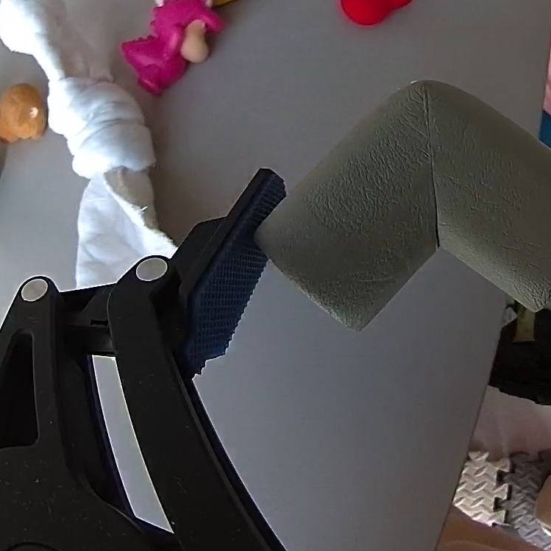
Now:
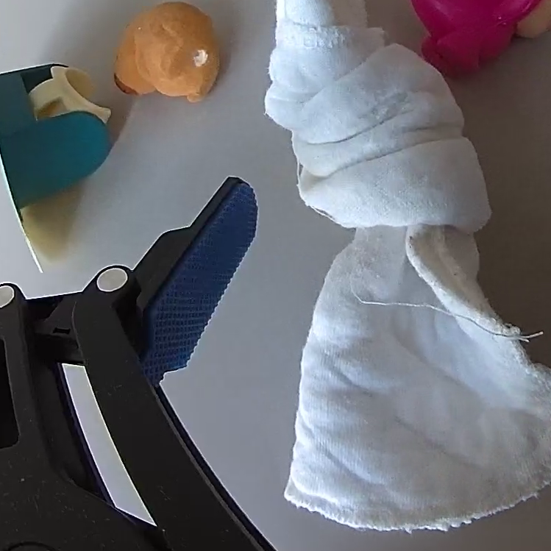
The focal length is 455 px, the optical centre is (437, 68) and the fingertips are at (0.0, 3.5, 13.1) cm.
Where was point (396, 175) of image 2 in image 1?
[95, 143]
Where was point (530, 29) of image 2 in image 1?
[191, 57]
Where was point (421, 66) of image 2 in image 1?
[115, 92]
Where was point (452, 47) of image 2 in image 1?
[144, 78]
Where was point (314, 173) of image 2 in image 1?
[72, 153]
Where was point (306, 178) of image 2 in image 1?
[71, 157]
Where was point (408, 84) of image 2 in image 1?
[104, 101]
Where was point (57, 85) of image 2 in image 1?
out of view
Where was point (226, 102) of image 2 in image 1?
[53, 136]
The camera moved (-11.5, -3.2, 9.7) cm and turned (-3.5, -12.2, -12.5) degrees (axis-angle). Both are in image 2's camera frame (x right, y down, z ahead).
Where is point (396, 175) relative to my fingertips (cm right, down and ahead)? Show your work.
Match in image 1: (95, 143)
Lens distortion: too large to triangulate
Depth by eye ≈ 10.3 cm
Right of the camera = (x - centre x) · depth / focal length = (396 - 437) · 10.3 / 455 = -0.9 cm
Down from the camera = (y - centre y) · depth / focal length = (175 - 68) · 10.3 / 455 = 2.4 cm
Offset = (right, down, depth) - fingertips = (-0.9, 2.4, 10.3) - (0.0, 3.5, 13.1) = (-0.9, -1.1, -2.8) cm
Would the fingertips close on that exact spot? maybe
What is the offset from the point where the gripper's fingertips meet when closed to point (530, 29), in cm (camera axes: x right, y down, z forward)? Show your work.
Match in image 1: (191, 57)
Lens distortion: too large to triangulate
Depth by eye ≈ 16.2 cm
Right of the camera = (x - centre x) · depth / focal length = (530 - 437) · 16.2 / 455 = 3.3 cm
Down from the camera = (y - centre y) · depth / focal length = (29 - 68) · 16.2 / 455 = -1.4 cm
Offset = (right, down, depth) - fingertips = (3.3, -1.4, 16.2) - (0.0, 3.5, 13.1) = (3.3, -4.9, 3.1) cm
Would the fingertips close on that exact spot? no
